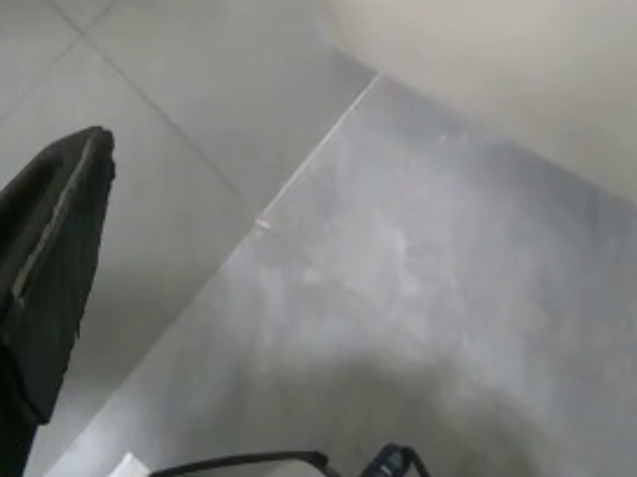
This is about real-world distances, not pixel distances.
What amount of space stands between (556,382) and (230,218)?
1.320 feet

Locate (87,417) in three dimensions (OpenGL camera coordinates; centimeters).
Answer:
(-27.4, -21.2, -94.9)

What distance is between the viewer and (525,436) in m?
0.756

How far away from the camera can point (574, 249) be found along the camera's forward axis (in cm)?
79.0

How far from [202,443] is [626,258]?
0.514 metres

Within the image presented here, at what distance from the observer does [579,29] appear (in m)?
0.421

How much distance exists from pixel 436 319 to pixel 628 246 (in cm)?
21.2

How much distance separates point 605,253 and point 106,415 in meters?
0.622

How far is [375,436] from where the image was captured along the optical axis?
820 mm

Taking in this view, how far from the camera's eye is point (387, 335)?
0.847 metres

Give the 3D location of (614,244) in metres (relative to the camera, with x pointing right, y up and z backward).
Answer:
(0.304, -0.006, -0.772)

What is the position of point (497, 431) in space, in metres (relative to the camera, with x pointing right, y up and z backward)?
(0.179, -0.190, -0.769)

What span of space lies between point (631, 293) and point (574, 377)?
0.330 feet

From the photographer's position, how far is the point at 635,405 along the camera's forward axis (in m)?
0.722

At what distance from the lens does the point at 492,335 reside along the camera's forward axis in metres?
0.799

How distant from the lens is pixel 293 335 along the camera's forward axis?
0.896 m

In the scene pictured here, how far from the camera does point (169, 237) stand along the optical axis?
855 mm

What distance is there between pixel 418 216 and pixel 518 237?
118 mm
